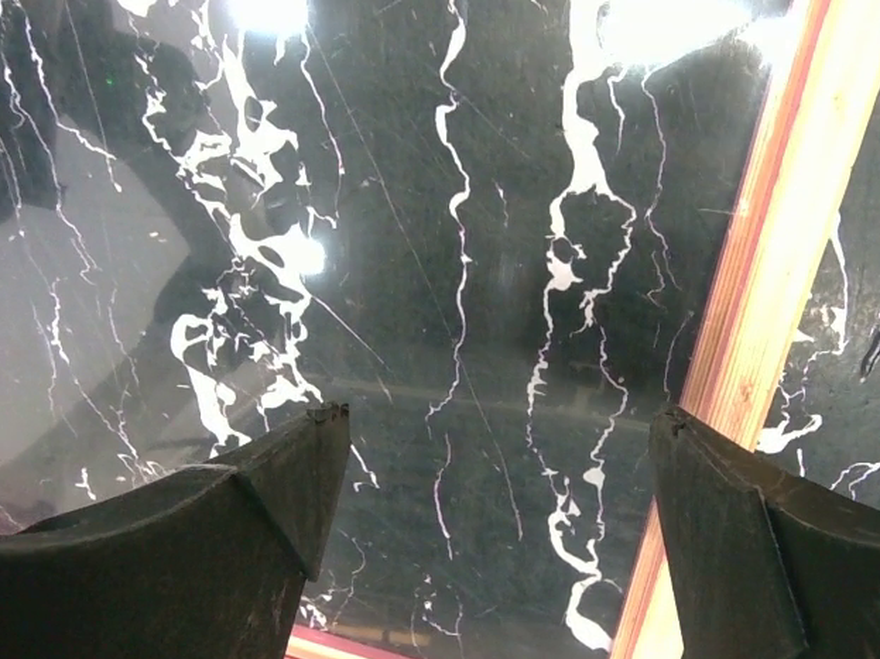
Input: How far should I advance the hand so its fingertips are level with the pane at x=332, y=205 (mm)? Roughly is fine. Write numbers in words.
Output: sixty-nine millimetres
Input: Need to know: does aligning with the pane at x=332, y=205 require a leftward move of the jaws? True or false?
Output: true
